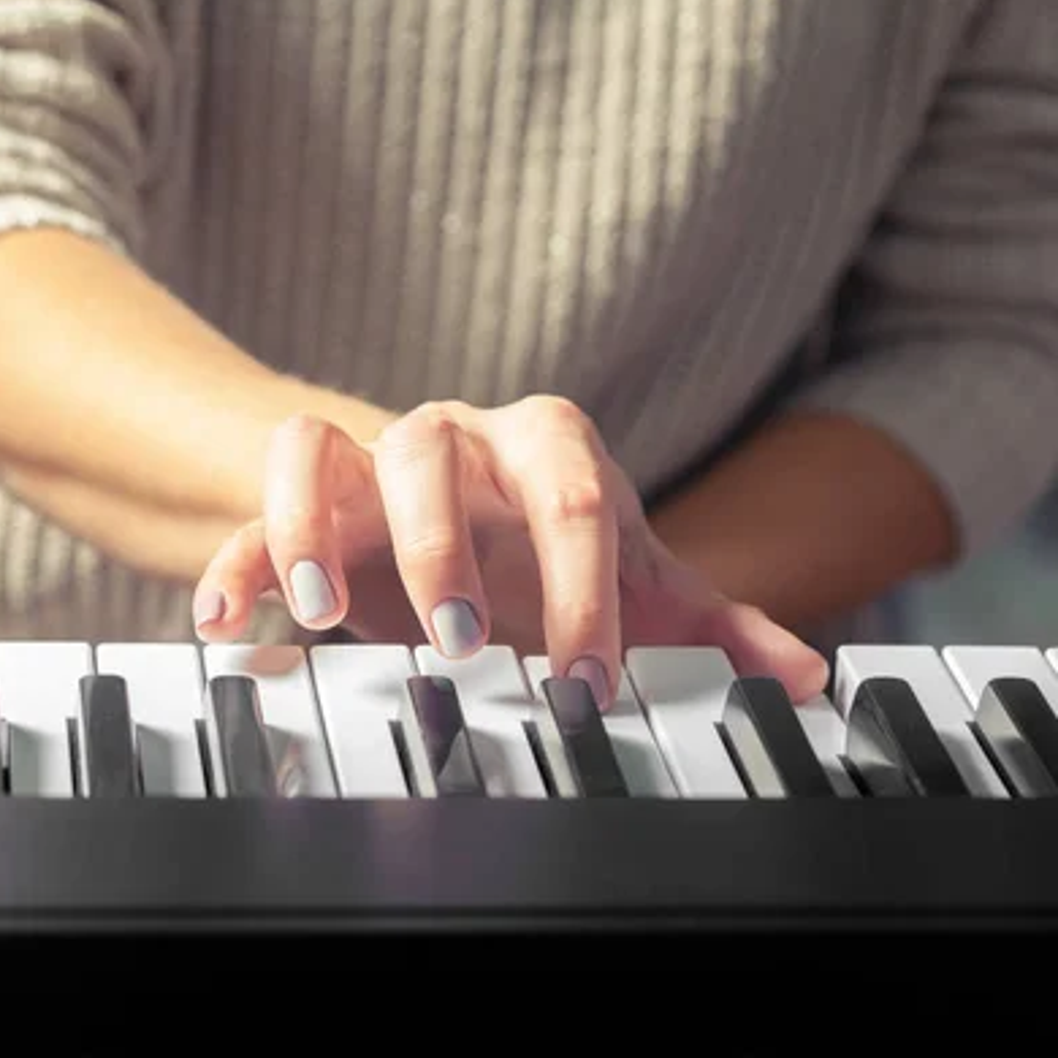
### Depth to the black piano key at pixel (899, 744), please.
Looks like 27.3 inches.

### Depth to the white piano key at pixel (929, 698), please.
Looks like 28.7 inches.

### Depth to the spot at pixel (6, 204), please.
Looks like 37.6 inches.

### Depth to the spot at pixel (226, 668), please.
Looks like 28.4 inches.

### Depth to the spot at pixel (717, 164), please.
Looks like 42.9 inches.

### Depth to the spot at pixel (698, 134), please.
Looks like 42.6 inches.

